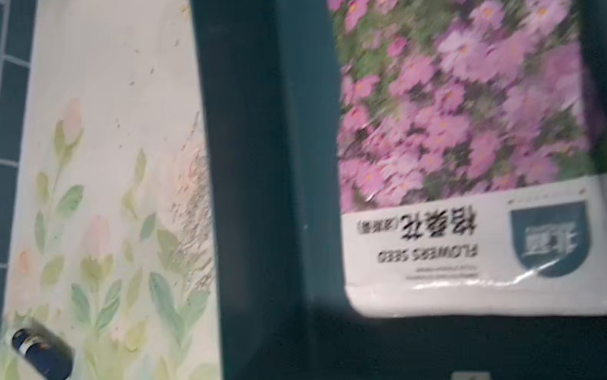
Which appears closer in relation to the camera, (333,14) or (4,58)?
(333,14)

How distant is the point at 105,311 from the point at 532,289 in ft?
1.302

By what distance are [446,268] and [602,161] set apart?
61mm

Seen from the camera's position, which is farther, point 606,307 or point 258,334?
point 258,334

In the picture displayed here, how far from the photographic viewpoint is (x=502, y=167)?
0.610ft

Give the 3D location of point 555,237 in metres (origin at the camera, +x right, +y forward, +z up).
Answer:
(0.084, 0.176, -0.015)

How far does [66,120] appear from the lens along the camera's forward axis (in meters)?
0.560

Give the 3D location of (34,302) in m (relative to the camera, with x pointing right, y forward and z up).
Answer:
(-0.295, 0.551, -0.116)

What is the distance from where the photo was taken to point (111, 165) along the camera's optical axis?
0.493 meters

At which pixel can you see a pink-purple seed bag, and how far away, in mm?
(472, 72), 194 mm

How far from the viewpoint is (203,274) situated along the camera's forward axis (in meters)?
0.396

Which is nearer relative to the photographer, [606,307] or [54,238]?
[606,307]

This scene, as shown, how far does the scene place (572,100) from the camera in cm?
17.4

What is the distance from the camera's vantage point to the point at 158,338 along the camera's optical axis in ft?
1.372

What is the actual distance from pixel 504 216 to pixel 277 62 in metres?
0.125

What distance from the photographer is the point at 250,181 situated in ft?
0.757

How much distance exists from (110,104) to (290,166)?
1.062 feet

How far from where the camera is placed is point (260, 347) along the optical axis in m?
0.227
